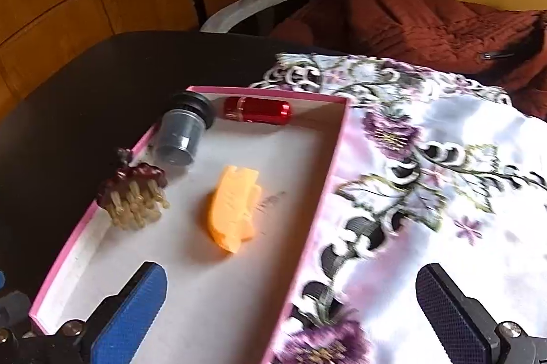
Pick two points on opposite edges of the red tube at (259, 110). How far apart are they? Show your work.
Actual size ≈ 7.1 cm
Edges: (223, 107), (292, 113)
Size in the image = √((292 - 223)² + (113 - 107)²) = 69 px
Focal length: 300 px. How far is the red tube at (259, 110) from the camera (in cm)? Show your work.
Depth = focal length × actual size / size in the image = 300 × 7.1 / 69 = 30.9 cm
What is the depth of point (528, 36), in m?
0.413
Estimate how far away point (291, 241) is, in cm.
21.3
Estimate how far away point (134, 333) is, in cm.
7.8
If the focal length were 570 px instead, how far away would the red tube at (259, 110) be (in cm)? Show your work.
Depth = focal length × actual size / size in the image = 570 × 7.1 / 69 = 58.7 cm
